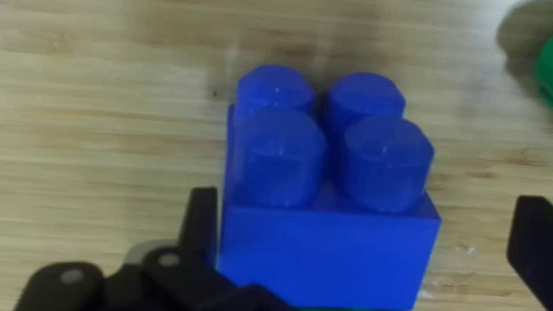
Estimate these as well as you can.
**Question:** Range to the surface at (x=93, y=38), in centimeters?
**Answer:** 18.9 cm.

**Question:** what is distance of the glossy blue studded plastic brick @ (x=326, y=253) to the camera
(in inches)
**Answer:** 6.4 in.

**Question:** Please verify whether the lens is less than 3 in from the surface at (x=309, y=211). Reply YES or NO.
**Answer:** NO.

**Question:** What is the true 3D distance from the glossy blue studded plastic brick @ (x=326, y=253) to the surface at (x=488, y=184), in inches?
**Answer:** 4.0 in.

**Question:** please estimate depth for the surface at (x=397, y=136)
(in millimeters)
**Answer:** 157 mm.

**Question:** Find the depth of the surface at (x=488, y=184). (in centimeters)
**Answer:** 23.1 cm.

